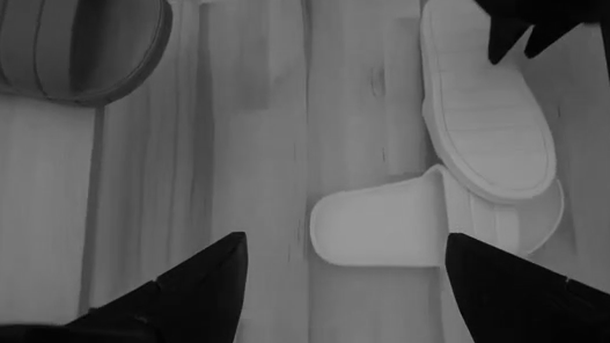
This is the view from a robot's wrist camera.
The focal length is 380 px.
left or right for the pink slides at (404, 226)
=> right
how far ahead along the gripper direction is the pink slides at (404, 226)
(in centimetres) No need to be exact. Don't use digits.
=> twenty-five centimetres
